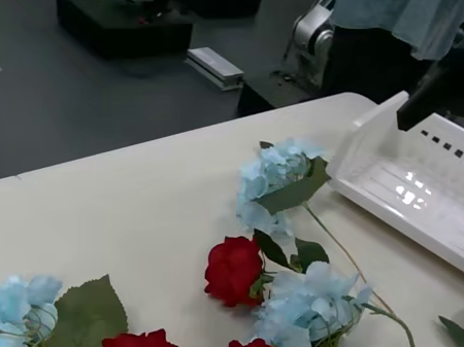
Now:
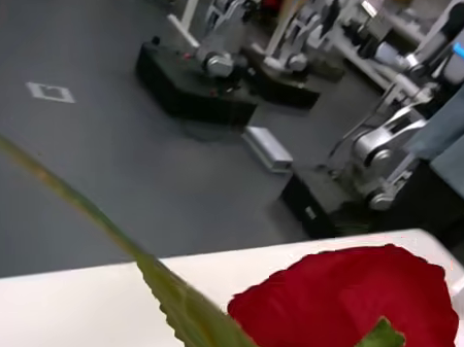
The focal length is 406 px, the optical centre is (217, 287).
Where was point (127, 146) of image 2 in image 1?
[67, 101]
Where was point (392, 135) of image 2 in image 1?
[329, 11]
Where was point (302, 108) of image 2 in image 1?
[246, 16]
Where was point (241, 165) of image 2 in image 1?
[190, 91]
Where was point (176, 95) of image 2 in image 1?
[104, 34]
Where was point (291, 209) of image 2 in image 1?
hidden
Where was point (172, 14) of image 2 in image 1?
out of view
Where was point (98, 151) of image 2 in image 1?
[38, 114]
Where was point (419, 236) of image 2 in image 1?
[348, 98]
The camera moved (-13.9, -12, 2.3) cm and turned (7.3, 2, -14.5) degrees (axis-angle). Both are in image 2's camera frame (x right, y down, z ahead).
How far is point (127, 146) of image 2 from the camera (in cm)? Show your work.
Match in image 1: (67, 101)
Lens distortion: small
With the camera's turn undone = (67, 101) rotated by (-7.3, -2, 14.5) degrees = (102, 127)
Disparity in x = 102 − 127 = -25 px
Pixels from centre = 102 − 217 = -115 px
Depth = (focal length × move right − pixels from centre × move ahead) / disparity = (406 × (-13.9) − (-115) × 2.3) / (-25) = (-5643.4 − (-264.5)) / (-25) = -5378.9 / (-25) = 215.2 cm
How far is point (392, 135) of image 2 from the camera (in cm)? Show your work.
Match in image 1: (329, 11)
Lens distortion: too large to triangulate
Depth by eye ≈ 198.8 cm
